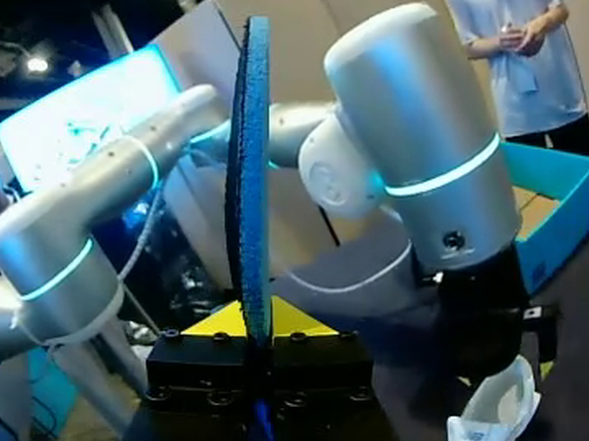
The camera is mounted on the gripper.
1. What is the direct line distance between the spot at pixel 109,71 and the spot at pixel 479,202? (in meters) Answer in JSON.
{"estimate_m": 1.91}
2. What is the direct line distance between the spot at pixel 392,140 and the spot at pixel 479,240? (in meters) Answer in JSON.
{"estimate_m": 0.09}
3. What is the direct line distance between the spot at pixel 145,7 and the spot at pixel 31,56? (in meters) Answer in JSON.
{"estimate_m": 1.93}
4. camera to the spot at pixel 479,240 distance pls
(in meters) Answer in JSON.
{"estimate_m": 0.22}
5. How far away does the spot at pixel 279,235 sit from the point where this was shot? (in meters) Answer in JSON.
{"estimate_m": 2.17}
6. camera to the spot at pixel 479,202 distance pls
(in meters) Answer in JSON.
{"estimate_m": 0.21}
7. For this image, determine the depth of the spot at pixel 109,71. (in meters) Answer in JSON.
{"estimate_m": 1.54}
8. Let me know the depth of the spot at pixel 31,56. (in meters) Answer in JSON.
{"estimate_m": 3.57}
